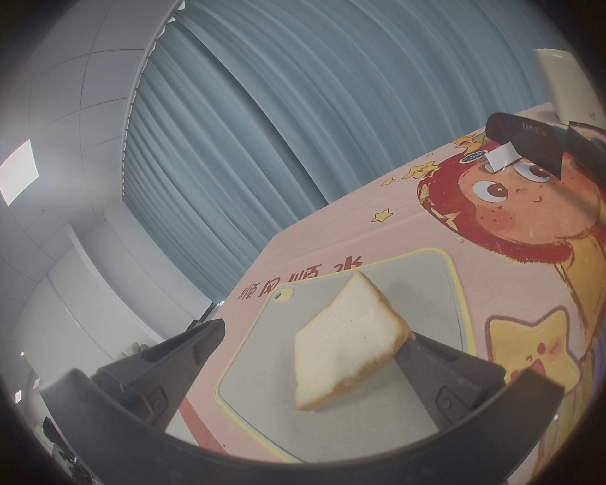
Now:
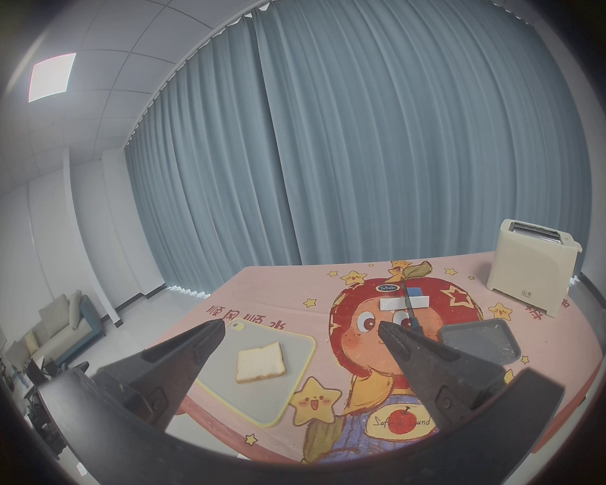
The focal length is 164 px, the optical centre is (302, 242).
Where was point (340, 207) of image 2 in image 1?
[353, 136]
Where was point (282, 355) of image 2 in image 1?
[391, 306]
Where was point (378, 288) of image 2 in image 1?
[463, 161]
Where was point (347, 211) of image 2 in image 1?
[363, 136]
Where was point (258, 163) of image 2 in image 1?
[246, 133]
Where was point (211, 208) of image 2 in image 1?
[221, 206]
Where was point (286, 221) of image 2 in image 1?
[302, 178]
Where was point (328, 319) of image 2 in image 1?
[430, 216]
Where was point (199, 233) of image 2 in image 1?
[221, 238]
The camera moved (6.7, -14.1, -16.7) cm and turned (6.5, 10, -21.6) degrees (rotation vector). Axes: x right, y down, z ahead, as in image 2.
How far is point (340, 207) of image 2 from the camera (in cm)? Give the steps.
In image 1: (353, 136)
Lens distortion: too large to triangulate
Depth by eye ≈ 106.5 cm
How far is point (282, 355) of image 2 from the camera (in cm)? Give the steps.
In image 1: (391, 306)
Lens distortion: too large to triangulate
Depth by eye ≈ 29.1 cm
